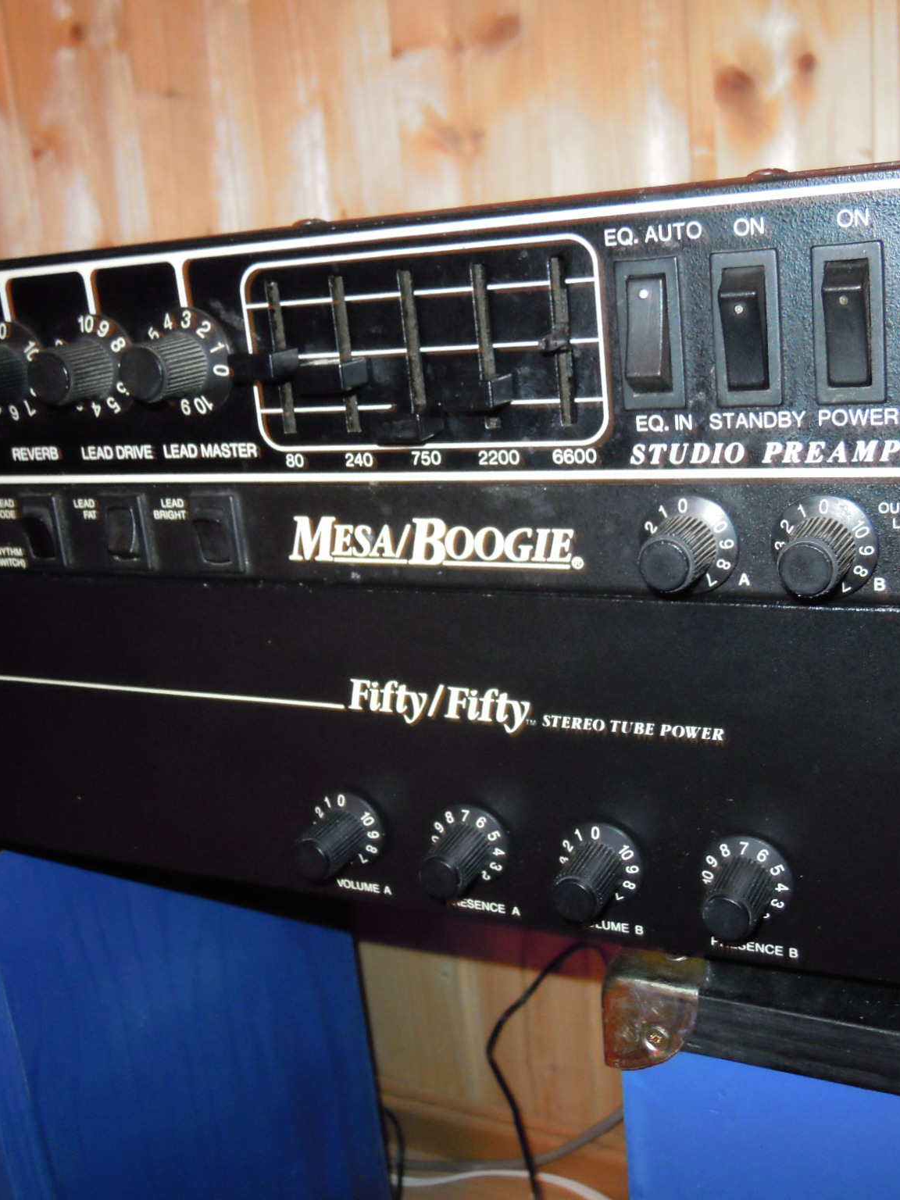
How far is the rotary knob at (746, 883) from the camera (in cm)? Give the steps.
Endpoints: (737, 835), (737, 943)
Physical size ≈ 2.4 cm
Size in pixels = 943 - 835 = 108 px
Focal length ≈ 1290 px
Distance = focal length × physical size / size in pixels = 1290 × 2.4 / 108 = 28.7 cm
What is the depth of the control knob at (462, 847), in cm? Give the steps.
Endpoints: (455, 805), (455, 897)
Physical size ≈ 2.4 cm
Size in pixels = 897 - 805 = 92 px
Distance = focal length × physical size / size in pixels = 1290 × 2.4 / 92 = 33.7 cm
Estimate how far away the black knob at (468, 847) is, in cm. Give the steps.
Endpoints: (456, 805), (456, 897)
Physical size ≈ 2.4 cm
Size in pixels = 897 - 805 = 92 px
Distance = focal length × physical size / size in pixels = 1290 × 2.4 / 92 = 33.7 cm
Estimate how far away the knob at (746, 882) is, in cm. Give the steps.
Endpoints: (738, 835), (738, 943)
Physical size ≈ 2.4 cm
Size in pixels = 943 - 835 = 108 px
Distance = focal length × physical size / size in pixels = 1290 × 2.4 / 108 = 28.7 cm
